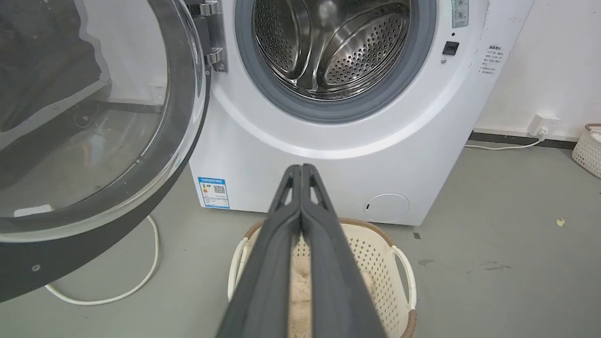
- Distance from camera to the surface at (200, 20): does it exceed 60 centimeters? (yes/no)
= no
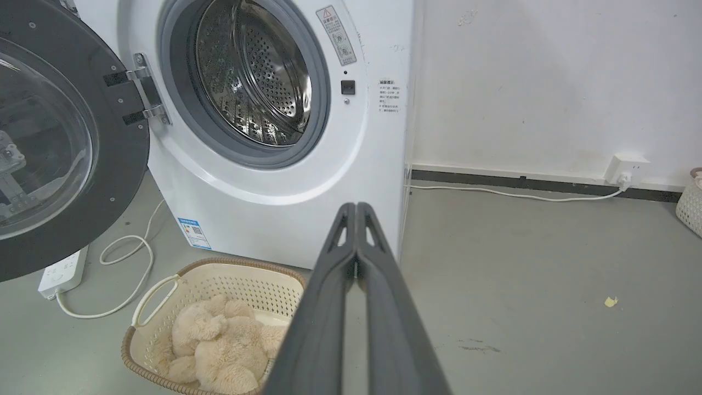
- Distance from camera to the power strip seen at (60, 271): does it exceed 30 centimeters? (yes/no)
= yes
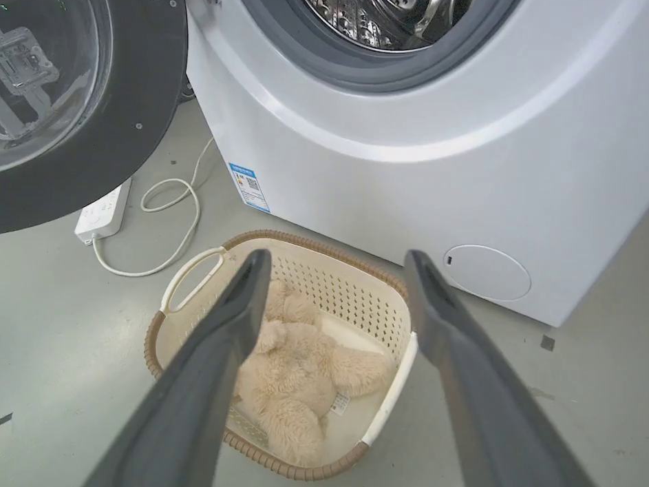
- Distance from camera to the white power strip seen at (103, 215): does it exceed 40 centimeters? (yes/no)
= yes
